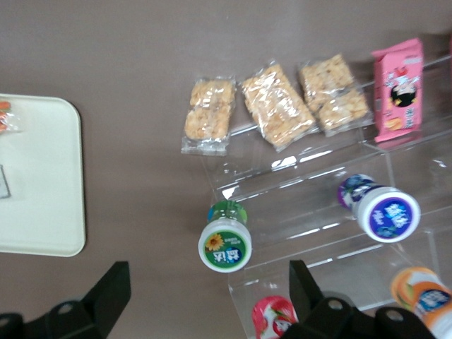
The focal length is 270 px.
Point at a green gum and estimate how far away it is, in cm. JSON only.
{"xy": [227, 236], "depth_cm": 27.6}
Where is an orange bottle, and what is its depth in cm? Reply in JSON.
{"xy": [423, 298], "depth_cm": 26.1}
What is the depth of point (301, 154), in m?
0.423
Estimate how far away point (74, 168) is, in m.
0.438
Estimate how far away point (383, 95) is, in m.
0.342
